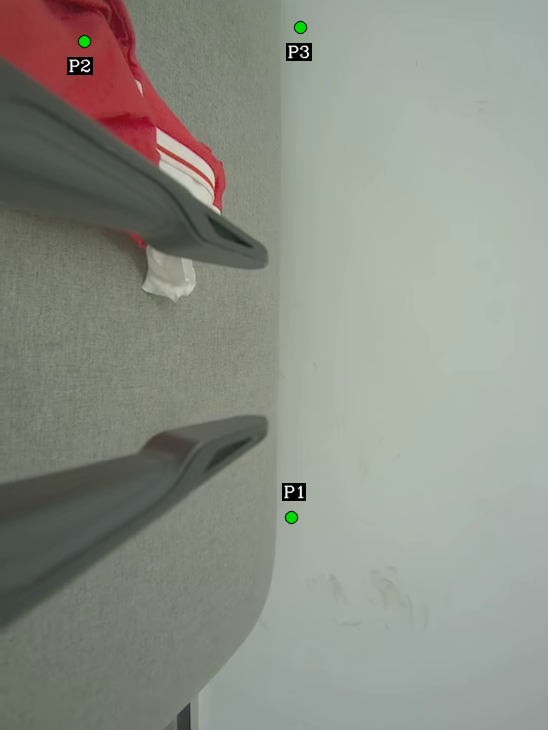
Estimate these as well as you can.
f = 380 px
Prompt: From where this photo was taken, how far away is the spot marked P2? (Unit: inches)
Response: It's roughly 5.9 inches from the lens.

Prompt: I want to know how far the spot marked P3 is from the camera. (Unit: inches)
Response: That's 25.2 inches.

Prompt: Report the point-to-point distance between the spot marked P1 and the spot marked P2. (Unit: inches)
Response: It comes to 26.5 inches.

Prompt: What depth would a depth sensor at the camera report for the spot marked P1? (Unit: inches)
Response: About 26.4 inches from the camera.

